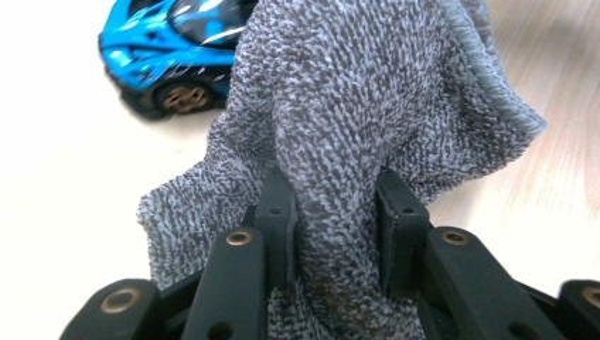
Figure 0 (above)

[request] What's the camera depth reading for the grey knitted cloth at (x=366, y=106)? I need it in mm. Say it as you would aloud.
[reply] Seventy-six millimetres.
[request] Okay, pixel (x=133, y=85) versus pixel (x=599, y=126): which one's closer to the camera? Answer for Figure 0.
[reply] Pixel (x=133, y=85).
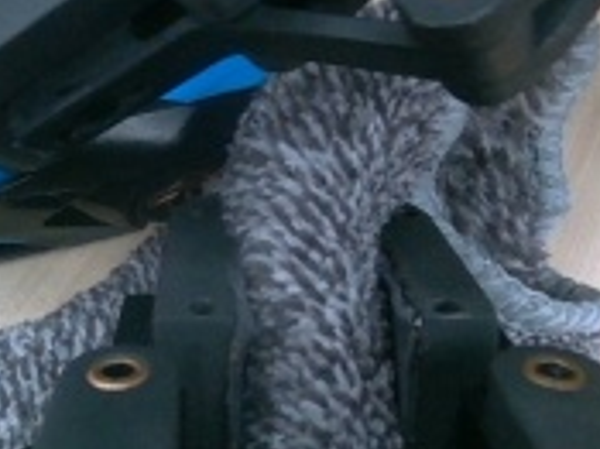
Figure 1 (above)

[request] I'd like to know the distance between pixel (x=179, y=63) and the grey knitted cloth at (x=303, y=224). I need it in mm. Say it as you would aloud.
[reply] Twenty-two millimetres.
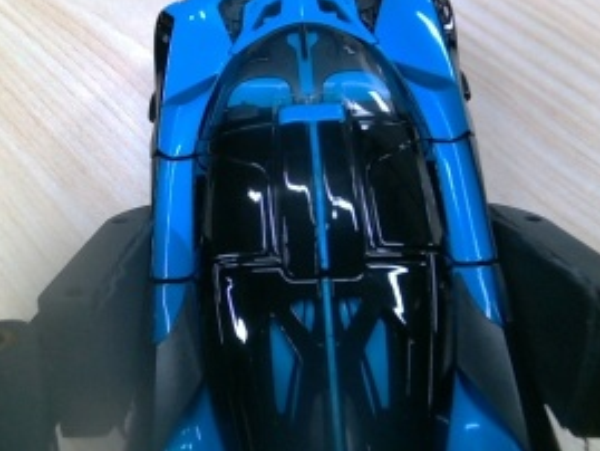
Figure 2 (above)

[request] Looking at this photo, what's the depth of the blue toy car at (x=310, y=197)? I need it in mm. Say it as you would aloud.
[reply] Seventy-seven millimetres.
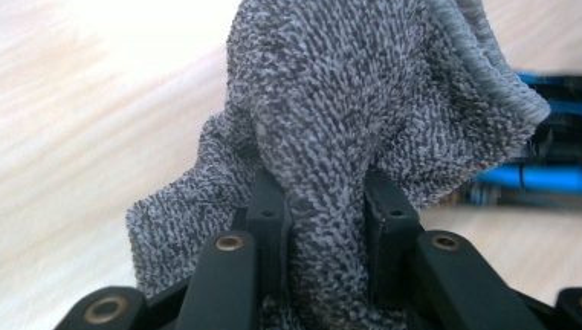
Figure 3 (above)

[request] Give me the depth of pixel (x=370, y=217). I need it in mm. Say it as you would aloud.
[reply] Seventy-seven millimetres.
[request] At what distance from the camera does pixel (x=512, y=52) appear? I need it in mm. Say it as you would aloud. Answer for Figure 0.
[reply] One hundred seventy-seven millimetres.
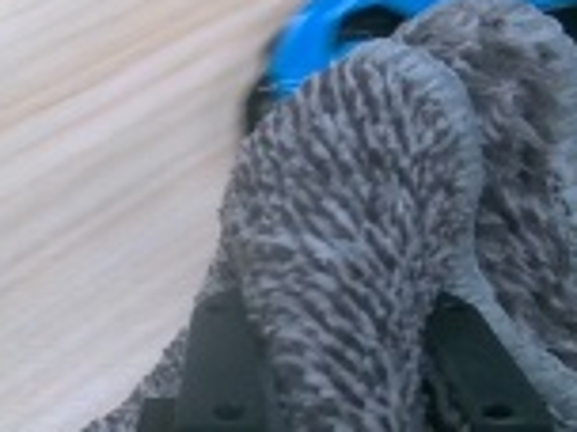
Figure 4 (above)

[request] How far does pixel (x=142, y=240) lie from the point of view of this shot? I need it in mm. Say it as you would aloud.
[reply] One hundred fifty-one millimetres.
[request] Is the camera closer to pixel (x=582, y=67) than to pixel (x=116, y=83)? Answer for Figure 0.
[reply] No.
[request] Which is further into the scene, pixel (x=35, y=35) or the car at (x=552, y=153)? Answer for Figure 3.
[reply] Pixel (x=35, y=35).
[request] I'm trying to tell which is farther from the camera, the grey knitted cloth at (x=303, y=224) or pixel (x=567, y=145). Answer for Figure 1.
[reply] Pixel (x=567, y=145).
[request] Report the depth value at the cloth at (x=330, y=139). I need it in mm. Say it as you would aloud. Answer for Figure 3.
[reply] Seventy-eight millimetres.
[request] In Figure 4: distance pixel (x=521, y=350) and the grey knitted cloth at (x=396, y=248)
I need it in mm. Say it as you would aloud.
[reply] Twenty-four millimetres.
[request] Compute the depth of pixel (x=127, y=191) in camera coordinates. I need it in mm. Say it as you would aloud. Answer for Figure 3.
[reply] One hundred thirty-eight millimetres.
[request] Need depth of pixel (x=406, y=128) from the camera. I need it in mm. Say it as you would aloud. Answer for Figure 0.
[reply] Eighty-eight millimetres.
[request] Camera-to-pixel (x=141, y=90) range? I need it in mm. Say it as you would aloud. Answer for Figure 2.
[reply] One hundred twenty-eight millimetres.
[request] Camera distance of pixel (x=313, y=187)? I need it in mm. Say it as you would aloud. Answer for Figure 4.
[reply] Eighty millimetres.
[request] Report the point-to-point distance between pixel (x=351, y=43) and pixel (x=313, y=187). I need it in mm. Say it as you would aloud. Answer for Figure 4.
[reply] Eighty-seven millimetres.
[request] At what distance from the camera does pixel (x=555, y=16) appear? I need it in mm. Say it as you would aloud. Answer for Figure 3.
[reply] Two hundred twenty-one millimetres.
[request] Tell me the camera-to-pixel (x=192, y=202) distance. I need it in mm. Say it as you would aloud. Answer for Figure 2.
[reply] Eighty millimetres.
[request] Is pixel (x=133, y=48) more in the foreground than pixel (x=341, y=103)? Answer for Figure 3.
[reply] No.
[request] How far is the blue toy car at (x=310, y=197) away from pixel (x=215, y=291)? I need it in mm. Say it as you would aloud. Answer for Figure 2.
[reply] Twenty-one millimetres.
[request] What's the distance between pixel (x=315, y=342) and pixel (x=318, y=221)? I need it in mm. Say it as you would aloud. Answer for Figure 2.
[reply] Eighteen millimetres.
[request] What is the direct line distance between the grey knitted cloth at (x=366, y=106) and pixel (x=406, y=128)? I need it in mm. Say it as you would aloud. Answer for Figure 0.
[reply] Eighteen millimetres.
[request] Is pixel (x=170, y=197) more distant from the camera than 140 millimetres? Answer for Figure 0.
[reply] No.
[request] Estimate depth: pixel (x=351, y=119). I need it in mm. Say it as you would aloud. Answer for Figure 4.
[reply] Eighty-two millimetres.
